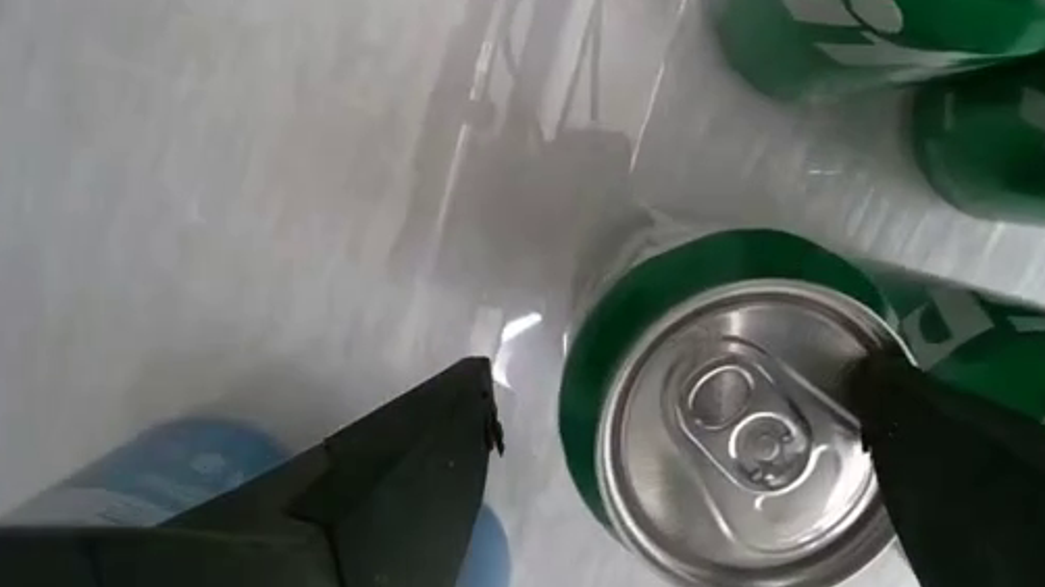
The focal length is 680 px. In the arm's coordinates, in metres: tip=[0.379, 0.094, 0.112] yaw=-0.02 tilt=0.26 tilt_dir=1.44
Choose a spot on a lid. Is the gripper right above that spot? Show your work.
Lid: pixel (733, 463)
Going straight down, the gripper lands at: (679, 383)
Offset right in the picture: about 0.008 m
Offset up in the picture: about -0.012 m
Picture right, in the arm's axes = (cos(yaw), sin(yaw)) = (cos(-0.02), sin(-0.02)) = (1.000, -0.020)
Picture up, in the arm's axes = (-sin(yaw), cos(yaw)) = (0.020, 1.000)
Move = offset right * picture right + offset up * picture up = 0.008 * (1.000, -0.020) + (-0.012) * (0.020, 1.000) = (0.008, -0.012) m
Target = tip + move = (0.379, 0.094) + (0.008, -0.012) = (0.387, 0.082) m
Distance to move = sqrt(0.008^2 + (-0.012)^2) = 0.014 m
Lined up (within 0.02 m)? 0.014 < 0.02, so yes
